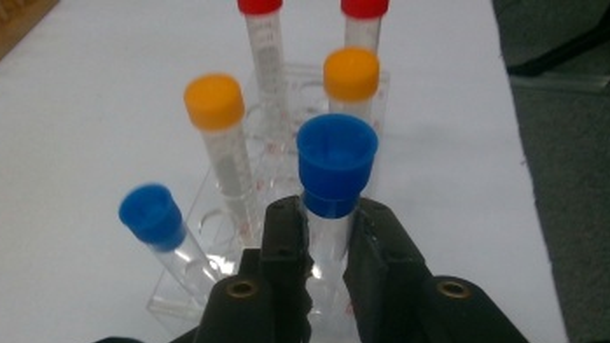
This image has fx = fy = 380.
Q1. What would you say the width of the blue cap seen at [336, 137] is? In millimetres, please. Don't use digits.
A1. Thirteen millimetres

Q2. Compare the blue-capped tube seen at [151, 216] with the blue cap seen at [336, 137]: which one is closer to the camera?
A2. The blue cap

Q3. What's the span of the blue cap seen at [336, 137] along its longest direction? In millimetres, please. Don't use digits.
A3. Twenty-two millimetres

